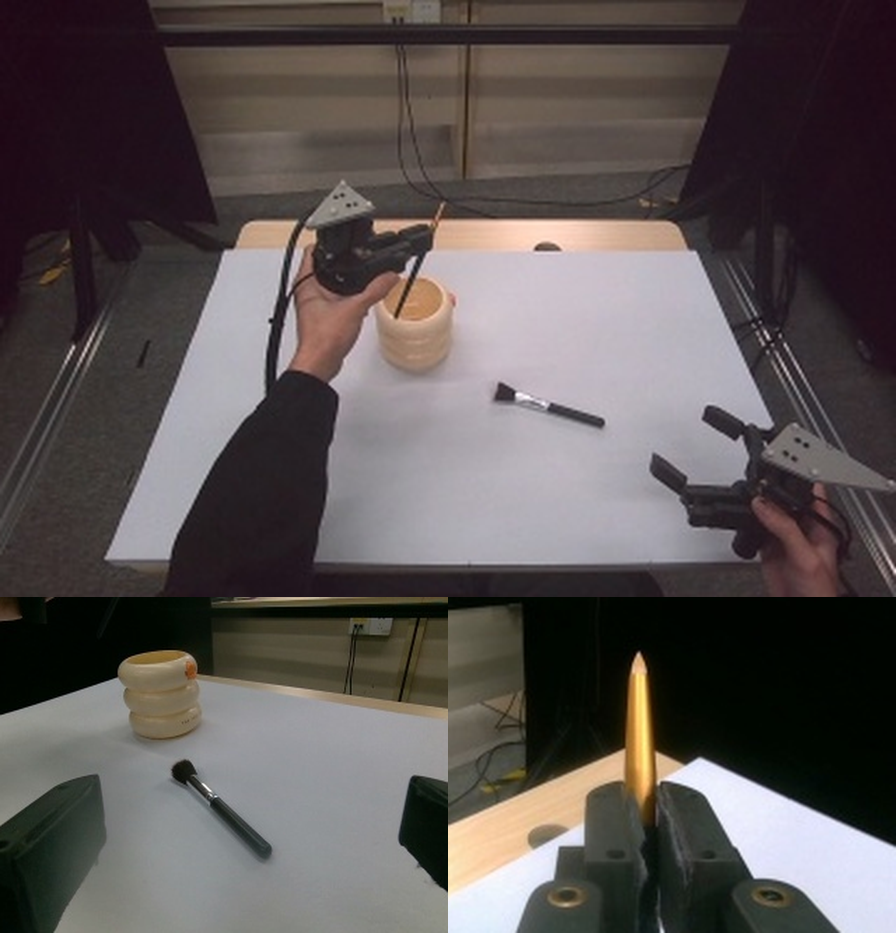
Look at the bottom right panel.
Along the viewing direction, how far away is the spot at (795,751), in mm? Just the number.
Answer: 1143
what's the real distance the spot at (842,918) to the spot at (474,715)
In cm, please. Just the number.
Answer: 193.4
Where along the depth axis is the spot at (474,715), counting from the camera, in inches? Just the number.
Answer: 79.4
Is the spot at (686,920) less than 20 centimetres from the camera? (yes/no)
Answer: Yes
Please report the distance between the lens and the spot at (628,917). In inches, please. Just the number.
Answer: 3.1
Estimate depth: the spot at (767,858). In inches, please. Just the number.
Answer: 18.7
